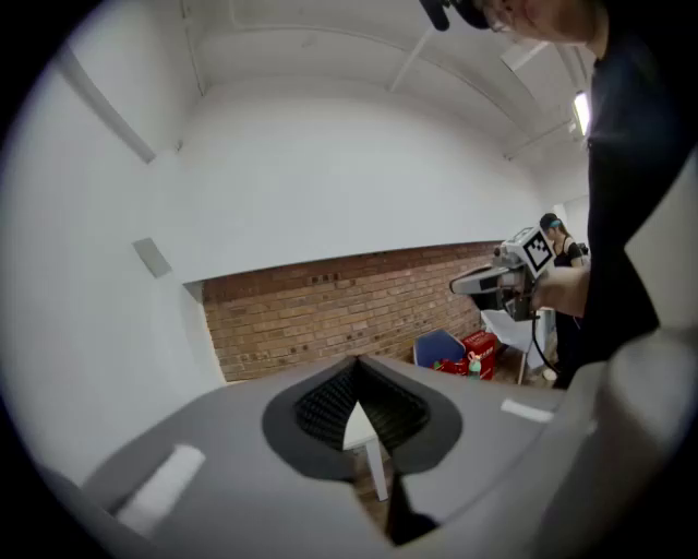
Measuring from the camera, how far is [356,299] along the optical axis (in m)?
1.08

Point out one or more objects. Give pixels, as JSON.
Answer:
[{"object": "table", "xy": [360, 427]}]

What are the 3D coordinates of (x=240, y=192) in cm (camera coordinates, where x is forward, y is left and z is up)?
(74.3, 61.1, 46.2)

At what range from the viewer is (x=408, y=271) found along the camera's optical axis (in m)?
1.20

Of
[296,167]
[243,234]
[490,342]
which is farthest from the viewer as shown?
[490,342]

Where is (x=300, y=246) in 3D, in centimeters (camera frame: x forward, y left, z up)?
(83.7, 27.0, 16.1)

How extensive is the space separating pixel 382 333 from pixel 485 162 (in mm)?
2327

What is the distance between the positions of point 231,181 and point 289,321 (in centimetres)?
89.2

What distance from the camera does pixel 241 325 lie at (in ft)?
2.85

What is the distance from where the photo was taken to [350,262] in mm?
1076

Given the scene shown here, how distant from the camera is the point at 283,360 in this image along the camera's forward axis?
924mm

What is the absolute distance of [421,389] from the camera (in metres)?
0.06

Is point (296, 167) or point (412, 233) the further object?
point (412, 233)

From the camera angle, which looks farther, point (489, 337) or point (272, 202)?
point (489, 337)

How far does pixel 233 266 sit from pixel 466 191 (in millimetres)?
1892

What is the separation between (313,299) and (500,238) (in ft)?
6.38

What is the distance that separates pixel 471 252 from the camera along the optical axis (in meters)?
1.43

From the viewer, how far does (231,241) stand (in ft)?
2.40
